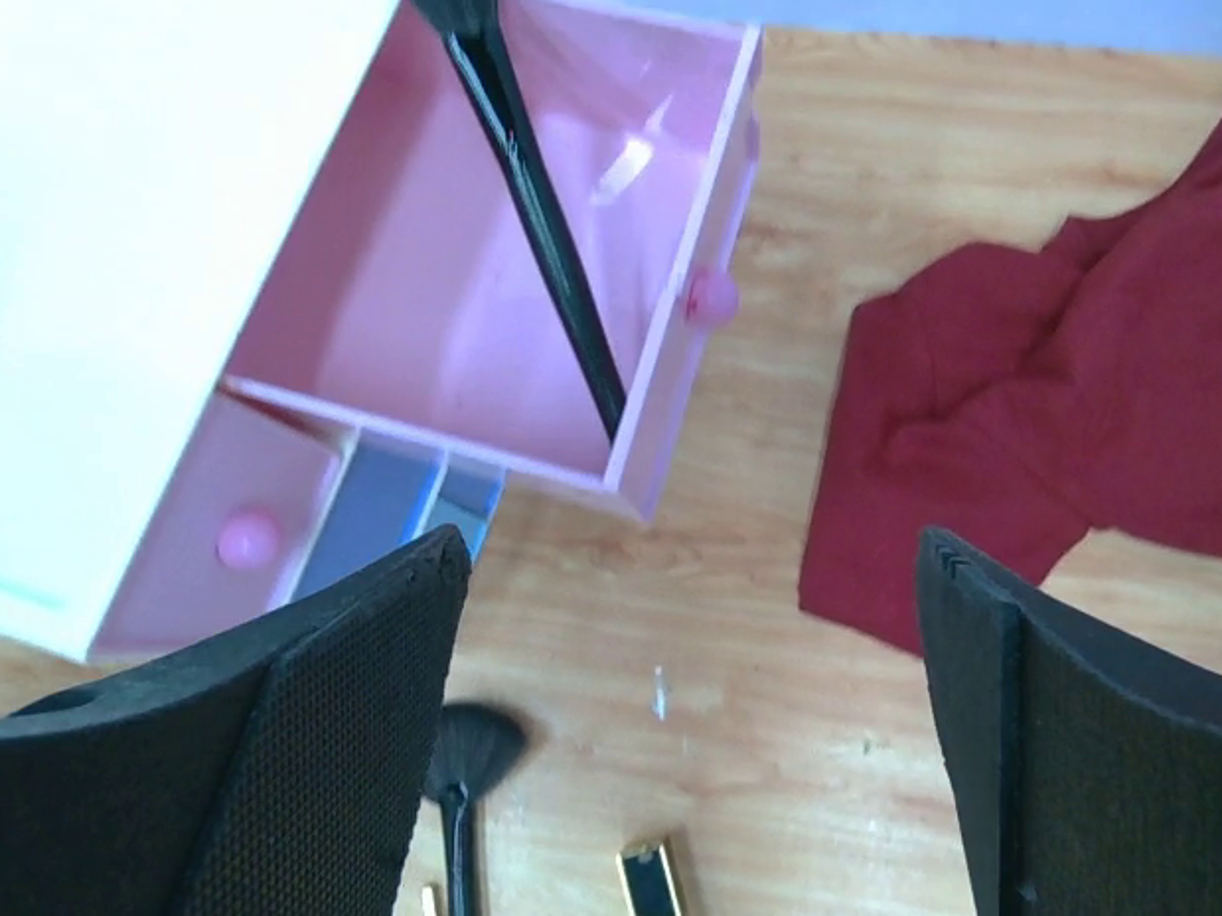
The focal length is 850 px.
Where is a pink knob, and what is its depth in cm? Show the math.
Pixel: (249, 539)
Edge pixels: (218, 538), (281, 538)
Apparent span = 281 - 218 = 63 px
True span: about 1.9 cm
Distance = focal length * true span / apparent span = 850 * 1.9 / 63 = 25.6 cm
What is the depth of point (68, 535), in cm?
22.4
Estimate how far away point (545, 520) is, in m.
0.463
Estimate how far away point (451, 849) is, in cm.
41.5
